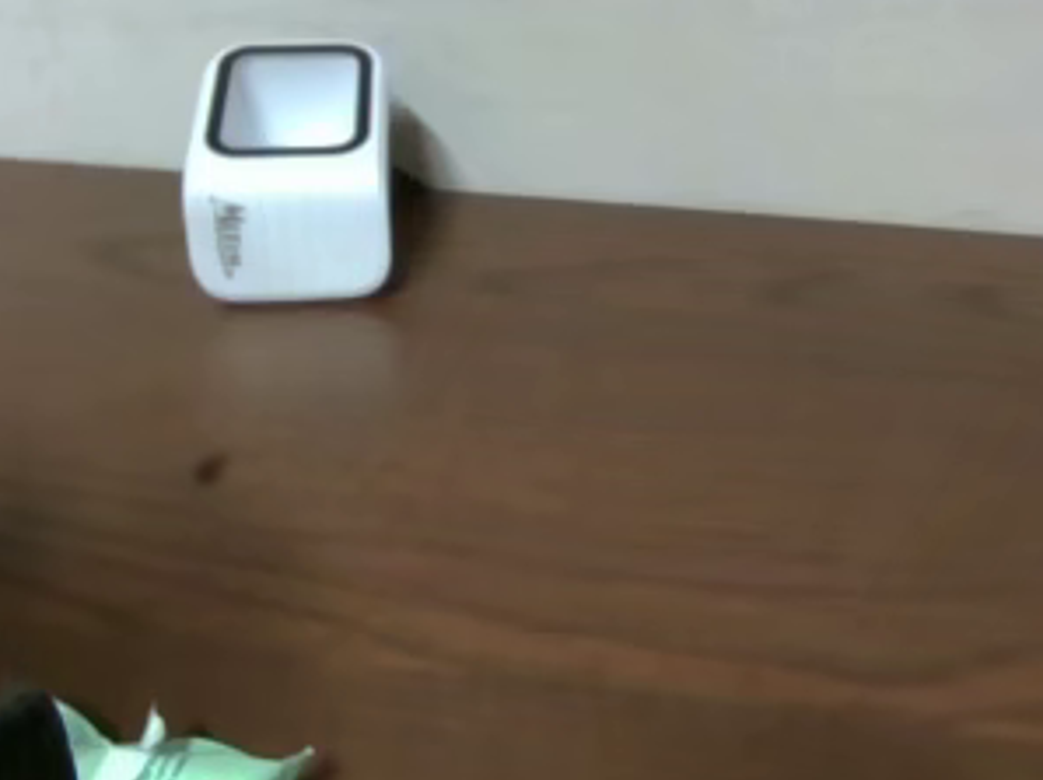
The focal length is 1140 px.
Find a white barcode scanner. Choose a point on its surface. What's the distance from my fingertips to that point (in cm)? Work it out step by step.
Where the fingertips would meet: pixel (620, 779), depth ≈ 9.5 cm
White barcode scanner: pixel (288, 169), depth ≈ 48.7 cm
Forward = object depth - fingertip depth = 48.7 - 9.5 = 39.2 cm
Right of the fingertips ≈ -14.3 cm
Down from the fingertips ≈ -11.8 cm
Straight-line distance = sqrt(forward^2 + right^2 + down^2) = sqrt(39.2^2 + (-14.3)^2 + (-11.8)^2) = 43.4 cm
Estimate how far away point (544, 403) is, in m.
0.448
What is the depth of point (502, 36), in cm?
58.9
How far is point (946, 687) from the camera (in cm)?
32.5
